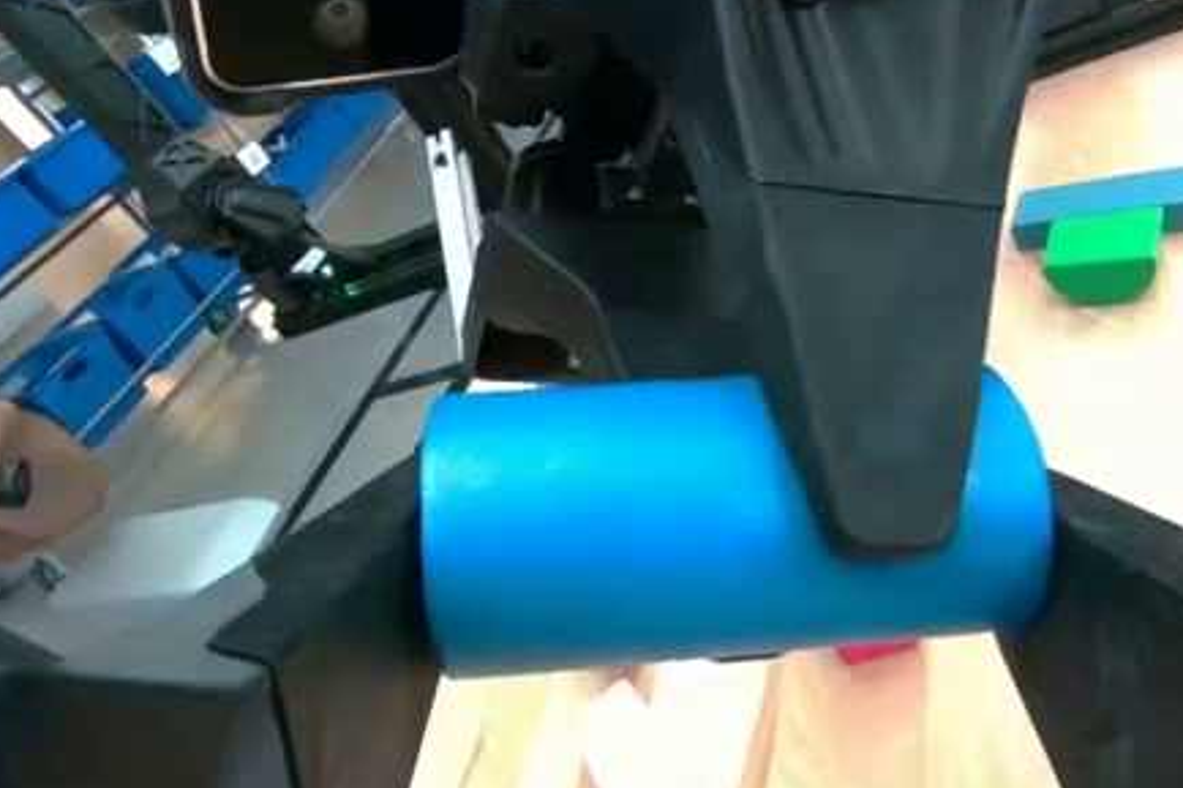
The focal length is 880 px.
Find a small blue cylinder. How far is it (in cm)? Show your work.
Pixel: (622, 546)
Edges: (724, 380), (746, 652)
Size in pixels = sqrt((746 - 724)^2 + (652 - 380)^2) = 273 px
True size: about 2.6 cm
Distance = focal length * true size / size in pixels = 880 * 2.6 / 273 = 8.4 cm
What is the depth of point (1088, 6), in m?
0.441
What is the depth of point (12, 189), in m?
2.142
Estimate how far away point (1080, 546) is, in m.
0.082
